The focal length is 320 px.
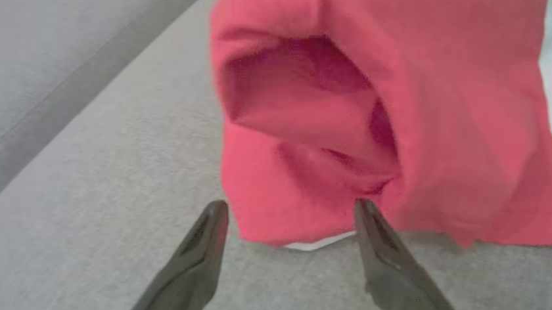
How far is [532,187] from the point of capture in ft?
0.47

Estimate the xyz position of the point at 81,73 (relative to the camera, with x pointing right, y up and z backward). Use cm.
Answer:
(-25.0, 10.4, -43.0)

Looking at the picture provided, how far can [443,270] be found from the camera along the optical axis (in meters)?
0.14

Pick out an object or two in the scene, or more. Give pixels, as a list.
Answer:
- garment [394,64]

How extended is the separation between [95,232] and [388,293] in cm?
17.7

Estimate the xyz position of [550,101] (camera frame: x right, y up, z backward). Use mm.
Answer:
(153, 30, -172)

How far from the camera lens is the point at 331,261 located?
147 millimetres

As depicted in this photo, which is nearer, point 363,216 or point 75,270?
point 363,216

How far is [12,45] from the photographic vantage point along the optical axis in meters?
0.43

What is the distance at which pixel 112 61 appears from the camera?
45.5 centimetres

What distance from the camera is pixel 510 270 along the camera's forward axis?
5.24 inches

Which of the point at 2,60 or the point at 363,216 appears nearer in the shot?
the point at 363,216

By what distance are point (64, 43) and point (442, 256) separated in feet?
1.62

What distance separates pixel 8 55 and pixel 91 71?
101 mm

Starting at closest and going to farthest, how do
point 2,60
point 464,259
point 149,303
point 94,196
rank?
1. point 149,303
2. point 464,259
3. point 94,196
4. point 2,60

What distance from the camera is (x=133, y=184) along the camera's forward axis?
20.5cm

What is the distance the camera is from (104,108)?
27.1cm

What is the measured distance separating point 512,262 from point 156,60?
296 mm
